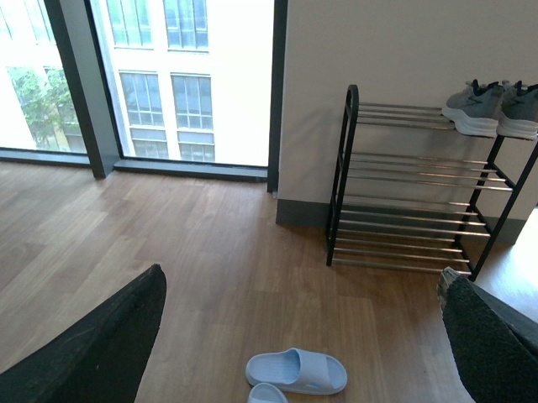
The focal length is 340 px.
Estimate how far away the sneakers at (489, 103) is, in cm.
73.7
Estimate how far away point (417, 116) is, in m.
0.985
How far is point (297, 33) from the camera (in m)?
0.908
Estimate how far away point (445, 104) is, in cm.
95.7
